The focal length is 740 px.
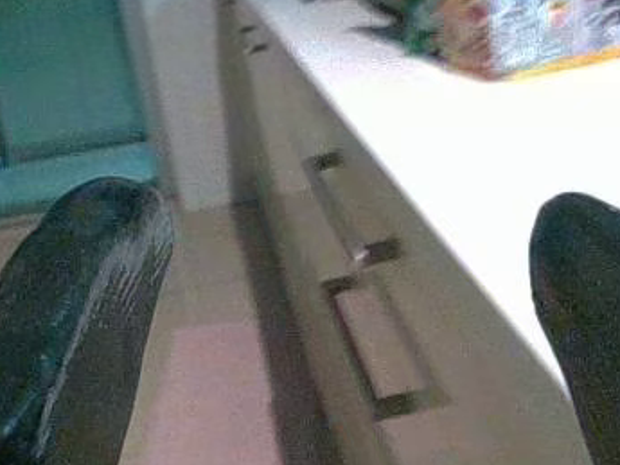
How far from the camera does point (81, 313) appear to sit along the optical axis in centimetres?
6.9

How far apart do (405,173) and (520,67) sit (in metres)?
0.177

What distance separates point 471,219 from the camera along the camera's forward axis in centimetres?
32.6

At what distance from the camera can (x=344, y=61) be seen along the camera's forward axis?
60.6 centimetres

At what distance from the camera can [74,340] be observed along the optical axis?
6.7 cm

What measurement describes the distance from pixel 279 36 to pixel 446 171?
0.418m

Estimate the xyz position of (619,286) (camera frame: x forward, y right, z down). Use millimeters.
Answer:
(80, 33, 6)

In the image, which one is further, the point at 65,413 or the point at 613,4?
the point at 613,4

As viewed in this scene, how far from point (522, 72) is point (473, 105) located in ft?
0.213

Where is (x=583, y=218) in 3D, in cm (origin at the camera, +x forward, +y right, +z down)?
(9.0, 3.3, -0.2)

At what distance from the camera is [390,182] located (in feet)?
1.268

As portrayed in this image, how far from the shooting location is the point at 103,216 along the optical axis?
0.275 ft

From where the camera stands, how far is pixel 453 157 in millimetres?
397

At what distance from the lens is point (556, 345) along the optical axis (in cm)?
10.2

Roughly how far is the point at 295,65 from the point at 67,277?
1.944ft

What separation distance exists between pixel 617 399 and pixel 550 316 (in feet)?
0.064

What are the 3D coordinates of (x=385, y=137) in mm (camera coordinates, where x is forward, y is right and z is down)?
(436, 45, -57)

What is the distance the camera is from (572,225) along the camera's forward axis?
92 mm
